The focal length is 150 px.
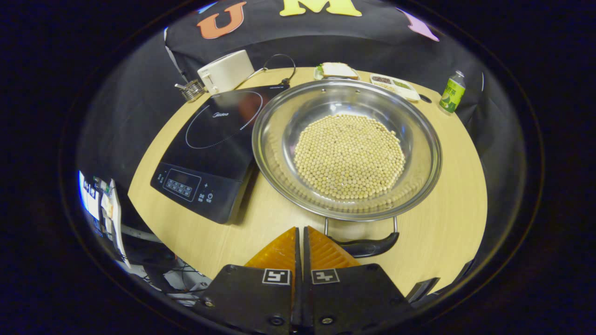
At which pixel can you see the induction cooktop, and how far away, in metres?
(212, 149), 0.222 metres

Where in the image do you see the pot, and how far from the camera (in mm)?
[347, 149], 234 mm

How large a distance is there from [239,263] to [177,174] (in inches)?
7.88

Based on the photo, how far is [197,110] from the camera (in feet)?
1.012

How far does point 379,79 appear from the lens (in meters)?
0.362

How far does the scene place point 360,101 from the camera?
253 millimetres

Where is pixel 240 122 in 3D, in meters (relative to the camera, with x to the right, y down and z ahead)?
(-0.110, -0.103, 0.251)

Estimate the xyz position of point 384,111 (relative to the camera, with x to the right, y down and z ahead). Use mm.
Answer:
(167, -133, 238)

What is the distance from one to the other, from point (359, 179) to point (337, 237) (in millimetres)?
99

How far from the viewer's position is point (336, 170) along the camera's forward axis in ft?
0.715

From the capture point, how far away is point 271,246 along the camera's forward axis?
105 millimetres

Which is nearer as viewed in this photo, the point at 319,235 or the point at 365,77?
the point at 319,235

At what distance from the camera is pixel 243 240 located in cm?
19.4

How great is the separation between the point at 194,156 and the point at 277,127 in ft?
0.523

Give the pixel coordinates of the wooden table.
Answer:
[447,232]

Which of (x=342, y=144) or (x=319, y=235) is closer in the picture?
(x=319, y=235)

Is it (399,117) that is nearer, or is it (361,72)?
(399,117)

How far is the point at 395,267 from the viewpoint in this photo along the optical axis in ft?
0.454

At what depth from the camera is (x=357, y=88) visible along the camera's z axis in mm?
237
